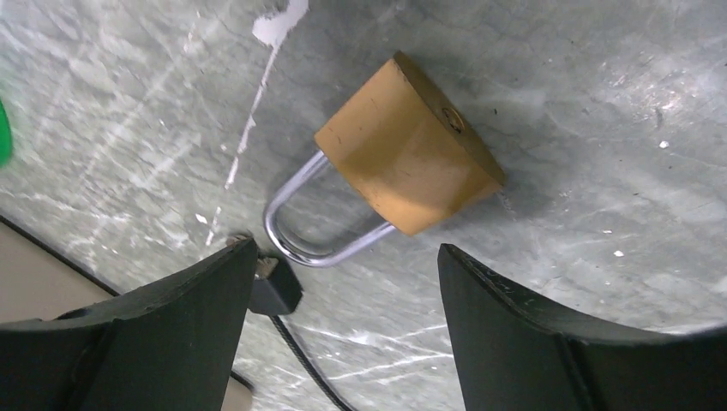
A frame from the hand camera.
depth of point (246,65)
Round it.
15cm
For this photo, is the marbled table @ (600,128) or point (300,157) closer to the camera?
the marbled table @ (600,128)
What distance separates the padlock @ (403,154) from the camera? Round it.
12cm
